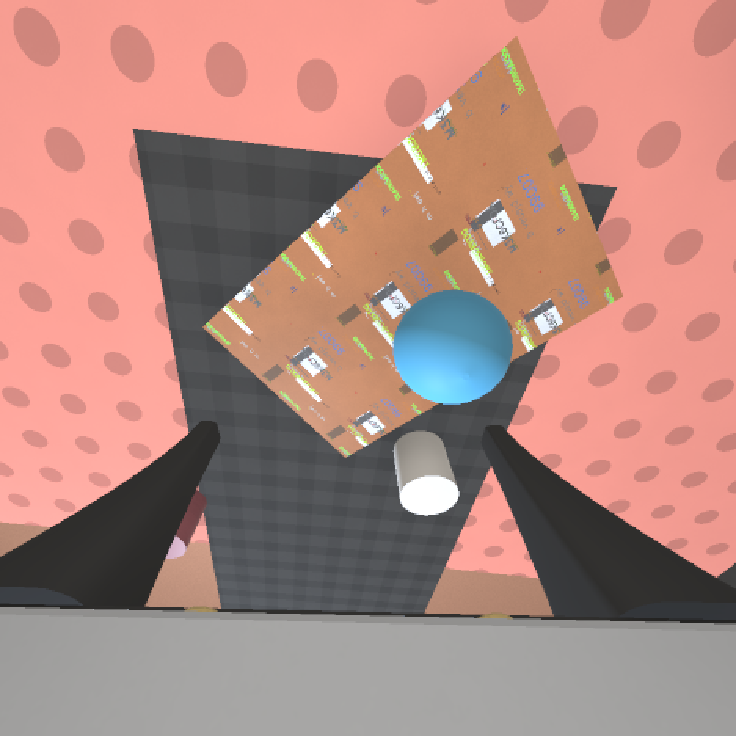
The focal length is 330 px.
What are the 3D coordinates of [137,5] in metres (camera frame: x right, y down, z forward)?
(-0.102, -0.158, 0.140)

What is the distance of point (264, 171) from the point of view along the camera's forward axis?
0.563 ft

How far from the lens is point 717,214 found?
7.70 inches

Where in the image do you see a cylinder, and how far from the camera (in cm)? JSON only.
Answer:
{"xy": [424, 474], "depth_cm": 22.4}

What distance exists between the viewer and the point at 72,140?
161mm

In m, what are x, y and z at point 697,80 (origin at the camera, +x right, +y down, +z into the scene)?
(0.150, -0.132, 0.166)

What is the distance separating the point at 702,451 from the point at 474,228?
0.278 metres

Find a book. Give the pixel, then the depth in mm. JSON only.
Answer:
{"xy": [418, 239], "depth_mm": 171}

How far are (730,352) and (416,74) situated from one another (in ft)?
0.870

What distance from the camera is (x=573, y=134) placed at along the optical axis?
17.3cm

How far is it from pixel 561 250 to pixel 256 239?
0.164 meters

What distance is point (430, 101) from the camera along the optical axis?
0.163 metres

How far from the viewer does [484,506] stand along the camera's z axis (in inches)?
12.26

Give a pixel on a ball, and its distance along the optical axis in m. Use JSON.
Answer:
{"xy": [452, 347], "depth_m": 0.142}

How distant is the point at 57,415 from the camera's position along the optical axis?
0.800 ft

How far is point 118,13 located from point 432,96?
145 mm

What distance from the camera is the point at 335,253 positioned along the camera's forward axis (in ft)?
0.564
